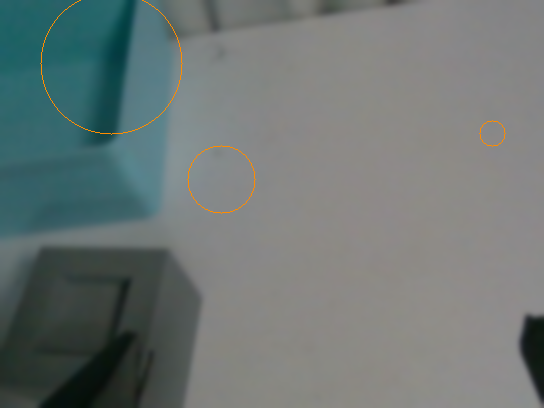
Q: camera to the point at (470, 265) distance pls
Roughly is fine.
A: 0.34 meters
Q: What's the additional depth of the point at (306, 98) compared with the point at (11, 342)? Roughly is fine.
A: 0.18 meters
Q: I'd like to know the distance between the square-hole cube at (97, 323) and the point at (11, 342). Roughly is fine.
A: 0.05 meters
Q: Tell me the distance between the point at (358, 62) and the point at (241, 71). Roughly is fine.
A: 0.12 meters
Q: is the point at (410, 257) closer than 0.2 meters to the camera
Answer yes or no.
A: no
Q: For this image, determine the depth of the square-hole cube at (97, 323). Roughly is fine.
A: 0.28 meters
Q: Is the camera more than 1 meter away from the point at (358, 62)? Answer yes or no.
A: no
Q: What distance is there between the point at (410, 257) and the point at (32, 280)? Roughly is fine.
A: 0.26 meters
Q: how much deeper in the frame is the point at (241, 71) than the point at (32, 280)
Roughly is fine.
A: 0.20 meters
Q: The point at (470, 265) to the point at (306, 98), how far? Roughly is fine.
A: 0.22 meters
